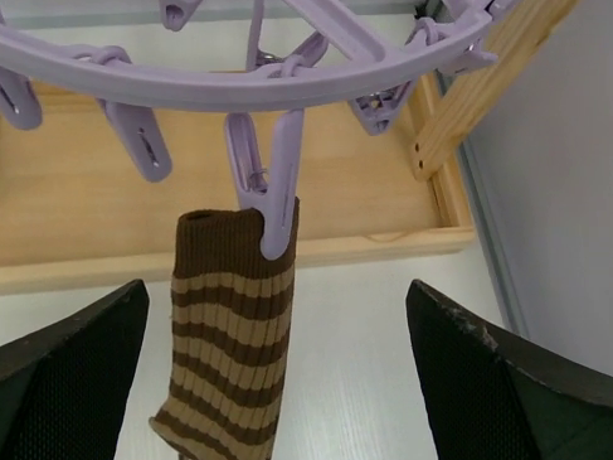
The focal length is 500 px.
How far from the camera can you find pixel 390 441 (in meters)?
0.51

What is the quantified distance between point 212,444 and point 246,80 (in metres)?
0.20

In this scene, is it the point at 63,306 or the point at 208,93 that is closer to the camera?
the point at 208,93

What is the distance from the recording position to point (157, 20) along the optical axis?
2.162 ft

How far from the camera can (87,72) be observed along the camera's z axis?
0.15m

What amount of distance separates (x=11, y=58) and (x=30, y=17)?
60.4 cm

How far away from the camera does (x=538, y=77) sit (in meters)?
0.55

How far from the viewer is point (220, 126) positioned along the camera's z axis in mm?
606

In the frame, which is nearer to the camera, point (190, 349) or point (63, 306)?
point (190, 349)

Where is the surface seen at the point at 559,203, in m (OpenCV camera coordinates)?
(0.275, -0.029, 0.544)

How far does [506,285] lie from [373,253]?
0.19m

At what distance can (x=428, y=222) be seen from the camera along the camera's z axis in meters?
0.60

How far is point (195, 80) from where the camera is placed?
0.15 meters

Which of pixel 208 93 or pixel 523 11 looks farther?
pixel 523 11

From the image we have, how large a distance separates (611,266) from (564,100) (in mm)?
175

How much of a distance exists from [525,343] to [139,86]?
129 millimetres

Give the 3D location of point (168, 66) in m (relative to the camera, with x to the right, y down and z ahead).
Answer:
(-0.182, -0.215, 0.634)

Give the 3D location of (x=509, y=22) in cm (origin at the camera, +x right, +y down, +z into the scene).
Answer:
(16.3, -16.8, 39.9)

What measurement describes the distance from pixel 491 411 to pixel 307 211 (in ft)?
1.62

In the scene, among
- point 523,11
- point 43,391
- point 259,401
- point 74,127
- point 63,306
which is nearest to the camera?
point 43,391

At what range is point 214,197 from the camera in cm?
57.3

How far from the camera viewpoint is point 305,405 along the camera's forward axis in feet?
1.68

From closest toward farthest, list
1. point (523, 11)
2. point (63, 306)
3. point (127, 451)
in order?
point (523, 11) < point (127, 451) < point (63, 306)
